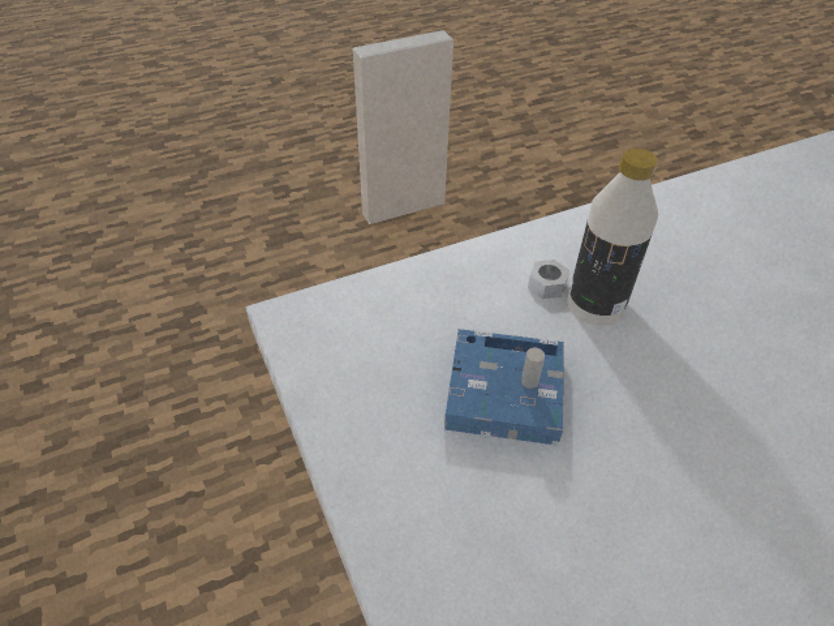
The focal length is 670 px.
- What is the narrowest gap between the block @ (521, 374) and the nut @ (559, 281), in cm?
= 8
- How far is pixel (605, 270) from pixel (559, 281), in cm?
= 8
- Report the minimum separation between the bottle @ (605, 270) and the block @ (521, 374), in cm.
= 6
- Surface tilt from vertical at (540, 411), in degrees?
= 90
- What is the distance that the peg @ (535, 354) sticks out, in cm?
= 4
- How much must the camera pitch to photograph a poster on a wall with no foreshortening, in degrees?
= 47
